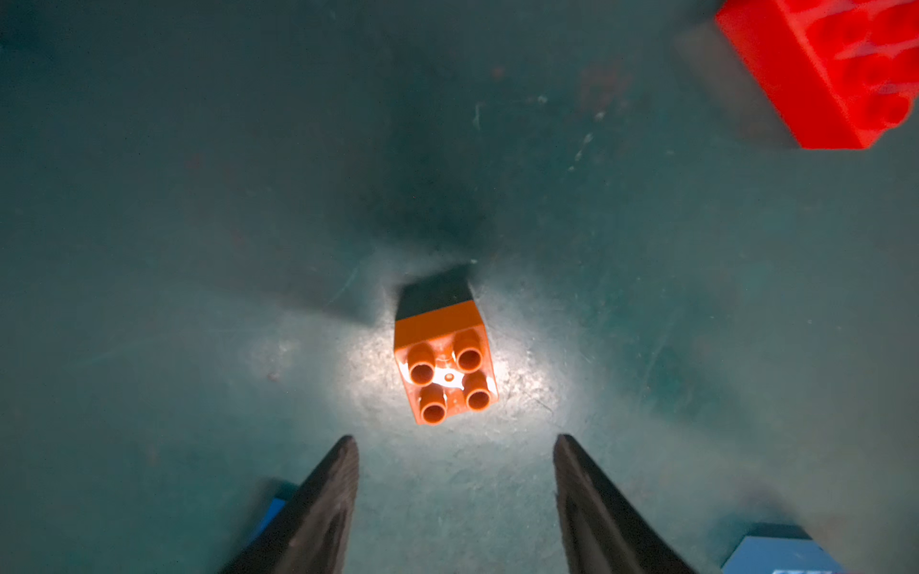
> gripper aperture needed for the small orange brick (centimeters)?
3.1
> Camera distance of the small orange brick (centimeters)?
10.8
